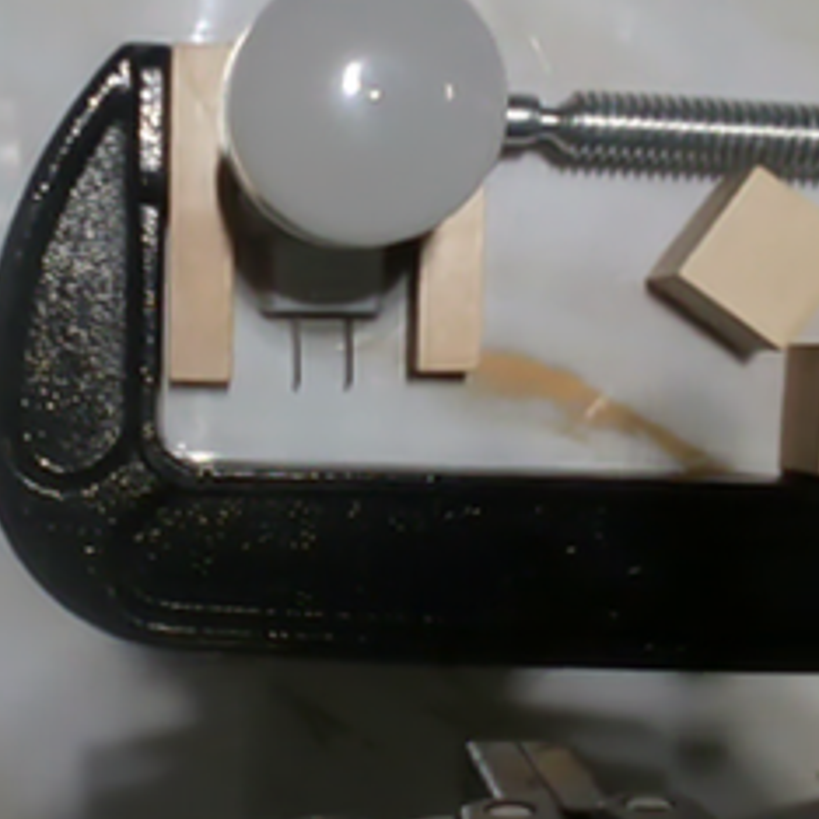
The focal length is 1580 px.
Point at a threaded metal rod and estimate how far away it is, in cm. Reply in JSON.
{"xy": [673, 134], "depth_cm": 36.2}
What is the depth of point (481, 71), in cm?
27.1
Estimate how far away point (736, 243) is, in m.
0.354
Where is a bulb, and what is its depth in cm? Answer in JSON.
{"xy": [362, 71], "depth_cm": 26.8}
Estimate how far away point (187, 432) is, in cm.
37.8
